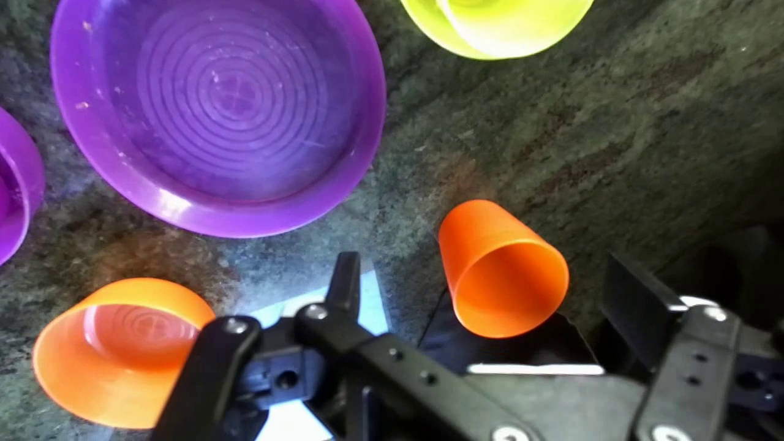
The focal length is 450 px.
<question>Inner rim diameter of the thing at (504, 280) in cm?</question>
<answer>7.1</answer>
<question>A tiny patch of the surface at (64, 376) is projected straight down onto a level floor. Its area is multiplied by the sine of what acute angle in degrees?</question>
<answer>14</answer>
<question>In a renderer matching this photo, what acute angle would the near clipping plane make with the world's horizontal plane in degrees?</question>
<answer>29</answer>
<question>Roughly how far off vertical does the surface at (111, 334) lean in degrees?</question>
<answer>82</answer>
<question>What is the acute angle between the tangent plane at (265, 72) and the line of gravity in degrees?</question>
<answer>89</answer>
